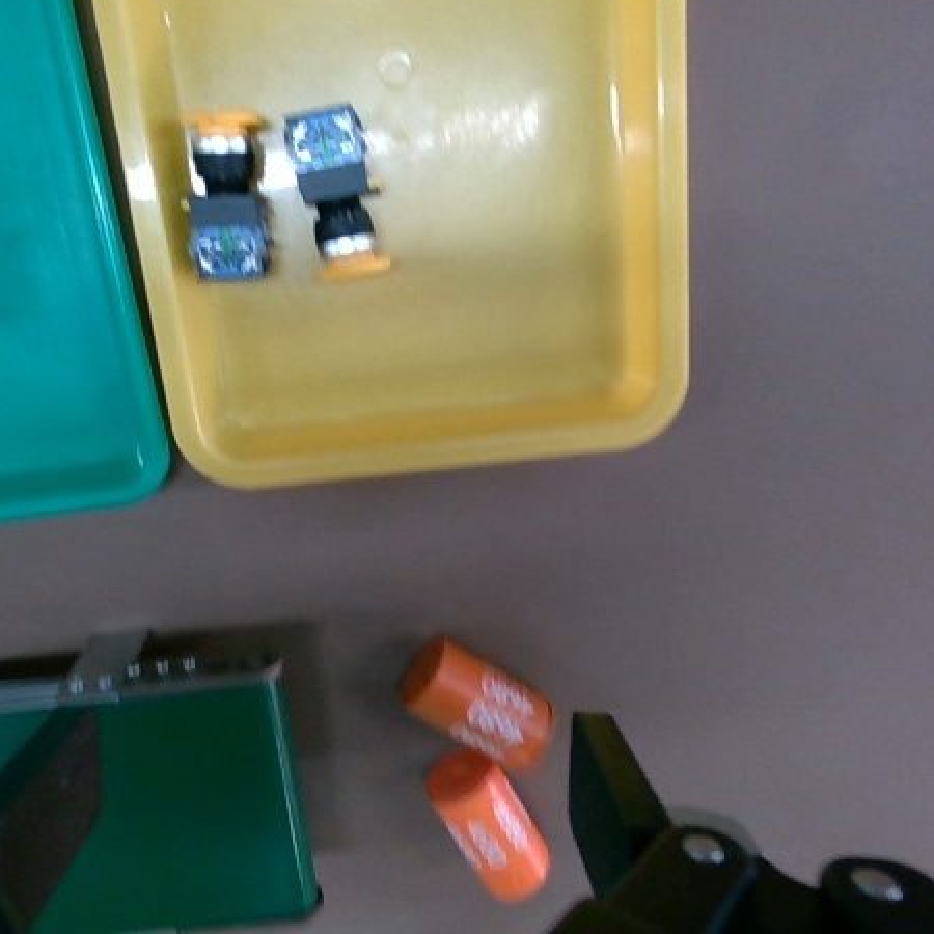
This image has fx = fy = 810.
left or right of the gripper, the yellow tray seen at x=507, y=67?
right

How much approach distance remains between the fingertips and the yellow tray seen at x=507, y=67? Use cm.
25.3 cm

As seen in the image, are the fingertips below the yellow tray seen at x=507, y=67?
yes

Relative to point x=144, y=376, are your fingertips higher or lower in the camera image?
lower

